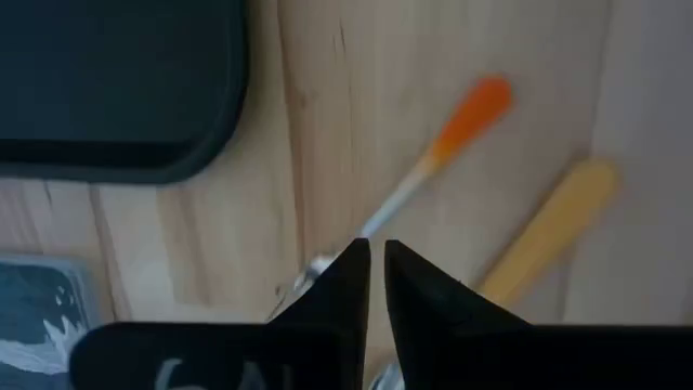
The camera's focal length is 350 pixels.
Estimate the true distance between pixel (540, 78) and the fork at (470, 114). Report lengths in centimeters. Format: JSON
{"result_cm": 3.1}

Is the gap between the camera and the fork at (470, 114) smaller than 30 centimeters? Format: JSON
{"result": true}

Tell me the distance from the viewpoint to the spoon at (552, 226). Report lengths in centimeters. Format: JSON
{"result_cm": 15.5}

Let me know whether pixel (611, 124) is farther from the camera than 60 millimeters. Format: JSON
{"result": true}

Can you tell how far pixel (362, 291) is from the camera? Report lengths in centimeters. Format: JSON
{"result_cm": 7.1}

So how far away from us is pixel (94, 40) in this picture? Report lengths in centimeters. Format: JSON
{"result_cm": 19.4}

